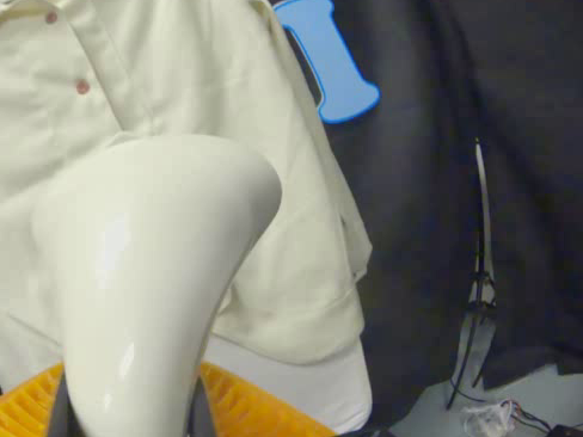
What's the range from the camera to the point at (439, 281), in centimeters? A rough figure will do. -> 83 centimeters
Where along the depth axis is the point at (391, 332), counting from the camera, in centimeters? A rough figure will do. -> 82 centimeters
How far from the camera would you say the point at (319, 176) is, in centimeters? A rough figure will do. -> 40 centimeters
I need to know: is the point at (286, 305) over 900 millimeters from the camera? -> no
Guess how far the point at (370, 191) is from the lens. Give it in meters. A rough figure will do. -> 0.76 meters
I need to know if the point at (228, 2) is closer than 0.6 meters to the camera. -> yes
